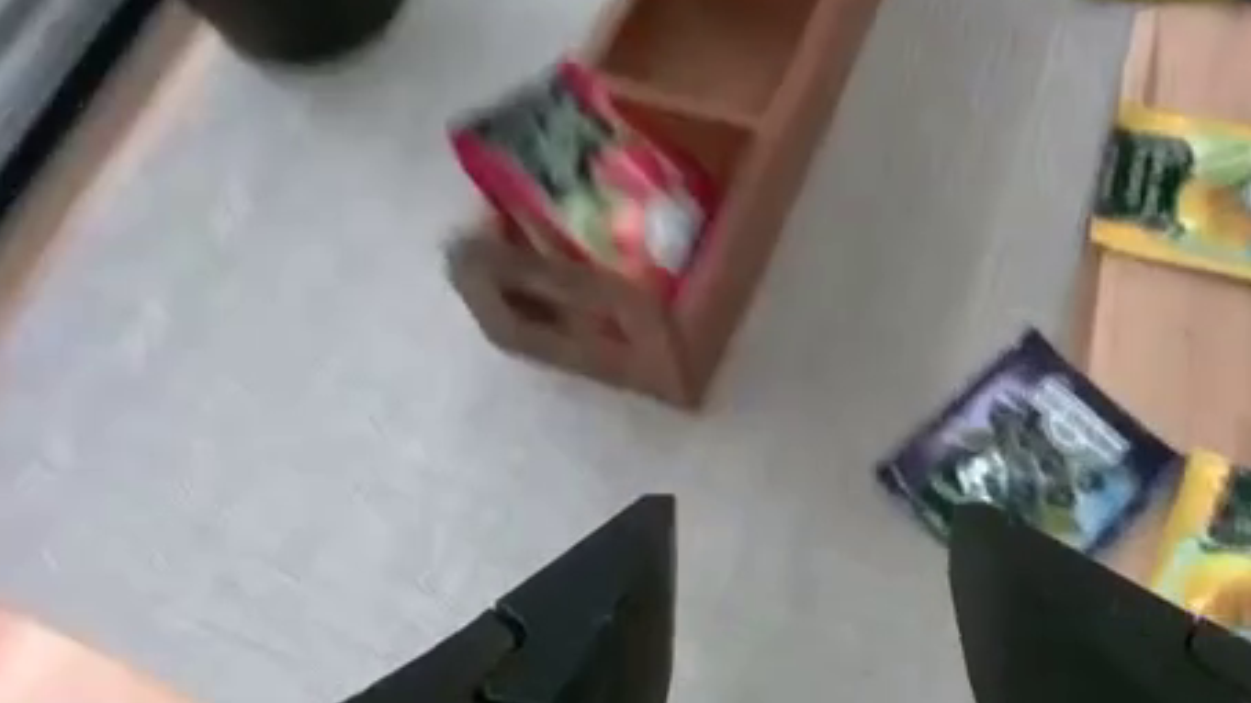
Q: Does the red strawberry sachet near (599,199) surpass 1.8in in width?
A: yes
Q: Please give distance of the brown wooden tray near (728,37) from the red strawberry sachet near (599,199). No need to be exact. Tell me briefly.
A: The distance is about 5in.
